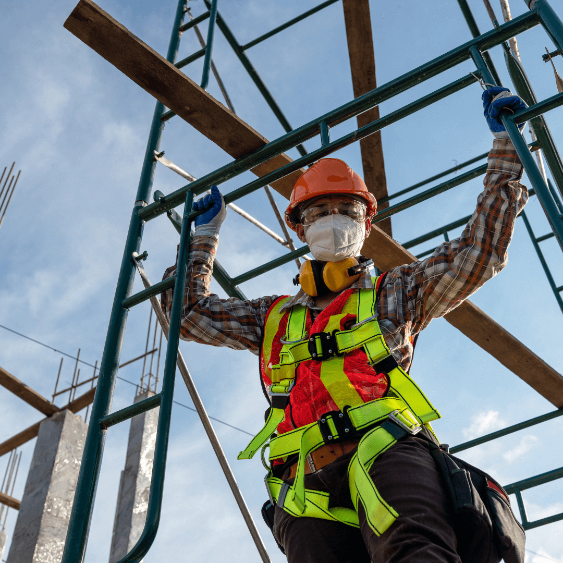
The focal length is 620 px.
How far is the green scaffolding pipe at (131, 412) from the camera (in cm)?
267.4
